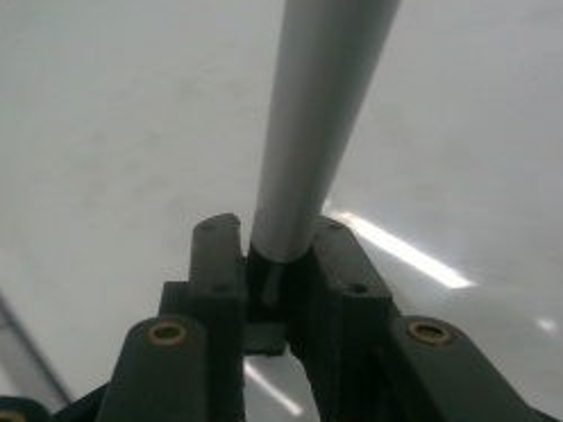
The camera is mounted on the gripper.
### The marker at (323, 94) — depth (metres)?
0.060 metres, roughly.

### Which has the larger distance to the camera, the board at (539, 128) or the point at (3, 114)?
The point at (3, 114) is further away.

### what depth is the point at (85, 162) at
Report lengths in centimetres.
The camera is 16.9 centimetres from the point at (85, 162).

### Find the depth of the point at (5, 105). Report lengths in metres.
0.203 metres from the camera.

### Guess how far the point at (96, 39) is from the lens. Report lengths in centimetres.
I'd say 19.2 centimetres.

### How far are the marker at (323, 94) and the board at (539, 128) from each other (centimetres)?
I'd say 7.3 centimetres.

